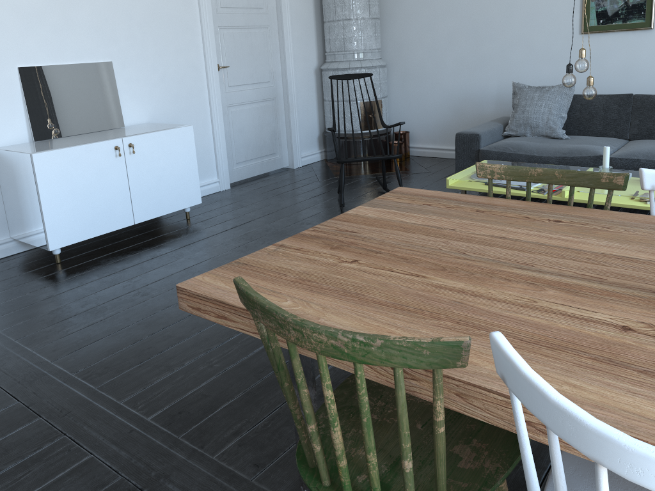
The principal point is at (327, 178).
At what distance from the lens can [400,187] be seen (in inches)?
81.4

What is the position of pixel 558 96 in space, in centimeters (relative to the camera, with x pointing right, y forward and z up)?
(193, 471, 68)

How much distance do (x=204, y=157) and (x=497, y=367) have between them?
454cm

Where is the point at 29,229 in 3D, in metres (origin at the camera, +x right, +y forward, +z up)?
(-1.91, 3.60, -0.33)

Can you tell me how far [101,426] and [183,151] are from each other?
2.51m

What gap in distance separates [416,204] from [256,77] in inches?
158

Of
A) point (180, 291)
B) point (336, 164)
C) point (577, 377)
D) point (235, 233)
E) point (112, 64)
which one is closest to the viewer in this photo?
point (577, 377)

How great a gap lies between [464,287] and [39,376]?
191cm

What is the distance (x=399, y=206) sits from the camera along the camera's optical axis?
1839 mm

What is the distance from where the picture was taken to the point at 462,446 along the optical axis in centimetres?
112

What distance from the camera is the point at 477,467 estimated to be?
1065 mm

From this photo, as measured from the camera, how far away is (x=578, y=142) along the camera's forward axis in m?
4.45

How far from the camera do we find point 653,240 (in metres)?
1.40

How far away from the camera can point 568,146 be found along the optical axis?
434cm

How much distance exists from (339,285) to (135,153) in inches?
118

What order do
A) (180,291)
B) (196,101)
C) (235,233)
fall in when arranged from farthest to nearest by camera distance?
1. (196,101)
2. (235,233)
3. (180,291)

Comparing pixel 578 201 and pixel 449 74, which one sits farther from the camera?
pixel 449 74

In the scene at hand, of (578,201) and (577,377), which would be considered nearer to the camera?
(577,377)

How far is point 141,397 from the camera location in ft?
6.94

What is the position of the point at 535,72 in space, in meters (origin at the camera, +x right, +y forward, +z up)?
(1.97, 5.32, 1.00)

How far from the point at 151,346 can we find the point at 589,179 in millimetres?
1904

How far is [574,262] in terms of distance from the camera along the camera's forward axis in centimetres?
131

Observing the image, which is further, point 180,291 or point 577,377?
point 180,291
